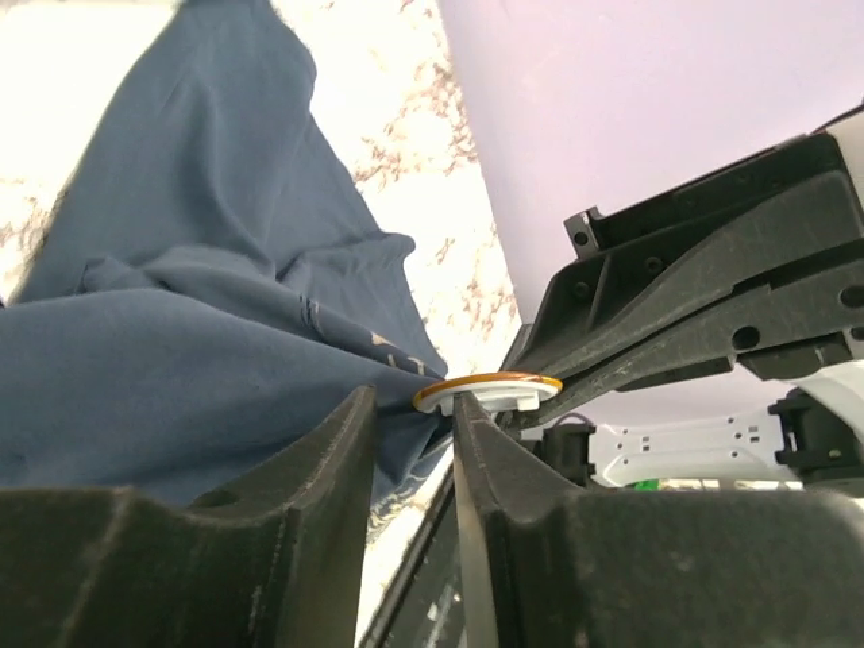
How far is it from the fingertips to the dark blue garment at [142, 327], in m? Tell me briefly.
I'd put it at 0.099 m.

